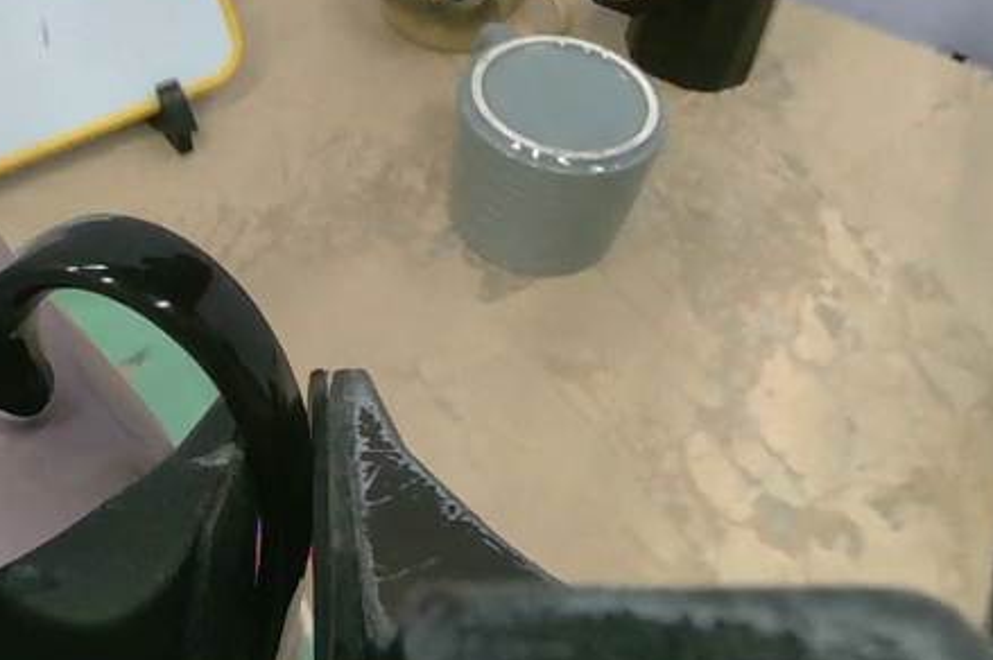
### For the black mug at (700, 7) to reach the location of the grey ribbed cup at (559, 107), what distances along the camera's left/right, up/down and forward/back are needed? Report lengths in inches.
left by 4.2, down by 2.9 and back by 4.2

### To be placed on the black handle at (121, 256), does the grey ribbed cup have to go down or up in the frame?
down

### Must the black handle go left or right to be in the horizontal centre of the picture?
right

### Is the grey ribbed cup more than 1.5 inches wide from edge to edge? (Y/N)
Y

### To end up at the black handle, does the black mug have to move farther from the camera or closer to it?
closer

